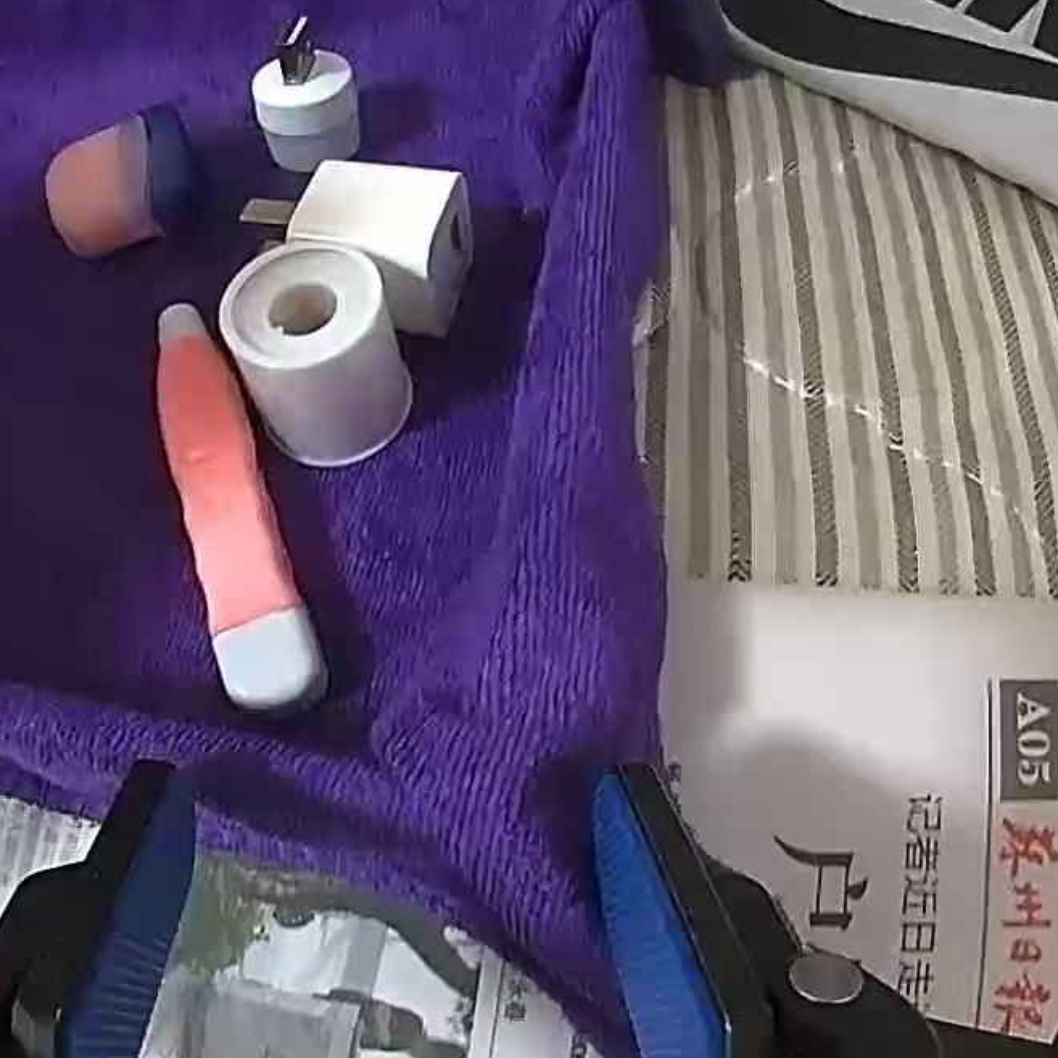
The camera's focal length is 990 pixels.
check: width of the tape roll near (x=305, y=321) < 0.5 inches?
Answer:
No.
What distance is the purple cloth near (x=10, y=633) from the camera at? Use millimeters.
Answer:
178 millimeters or so.
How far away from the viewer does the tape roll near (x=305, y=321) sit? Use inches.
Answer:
The camera is 6.8 inches from the tape roll near (x=305, y=321).
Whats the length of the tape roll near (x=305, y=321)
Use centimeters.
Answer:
around 4.2 centimeters
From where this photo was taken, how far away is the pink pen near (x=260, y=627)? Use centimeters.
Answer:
Estimated at 15.7 centimeters.
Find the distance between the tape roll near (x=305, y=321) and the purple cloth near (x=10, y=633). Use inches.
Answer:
Around 3.2 inches, point to point.
